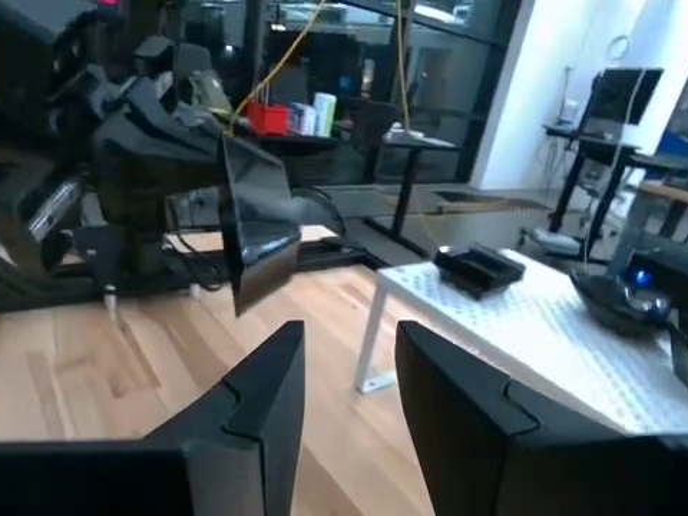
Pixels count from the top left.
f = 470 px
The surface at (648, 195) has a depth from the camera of 2.94 m.
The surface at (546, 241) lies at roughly 3.83 m from the camera.
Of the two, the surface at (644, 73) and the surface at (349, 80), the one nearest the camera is the surface at (644, 73).
